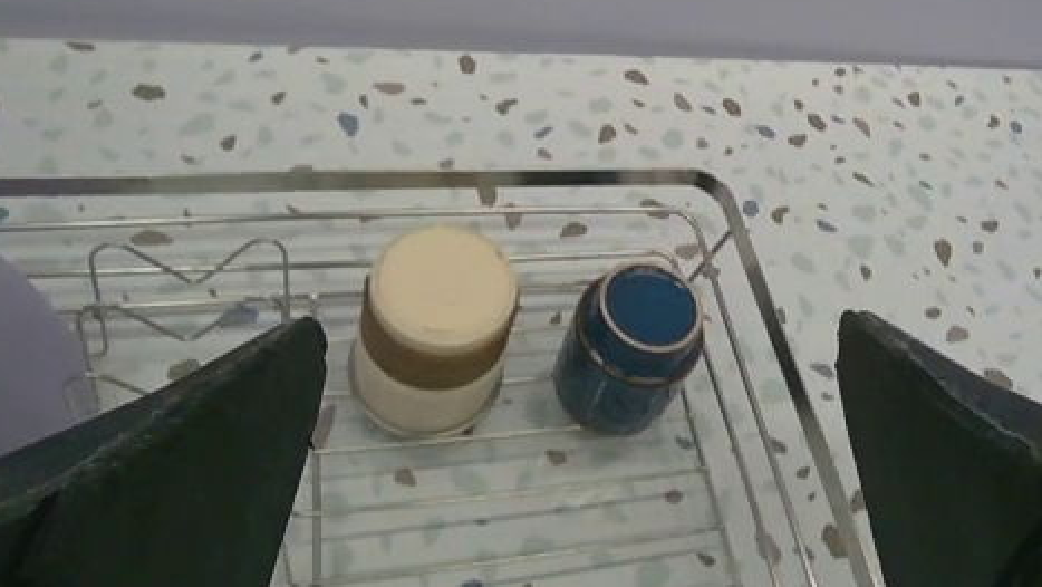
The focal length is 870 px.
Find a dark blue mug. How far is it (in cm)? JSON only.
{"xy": [632, 342], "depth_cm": 39.2}
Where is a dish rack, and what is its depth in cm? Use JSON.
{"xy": [534, 565], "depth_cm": 42.2}
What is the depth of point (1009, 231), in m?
0.664
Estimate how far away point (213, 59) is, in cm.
57.4
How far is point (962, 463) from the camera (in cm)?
9.5
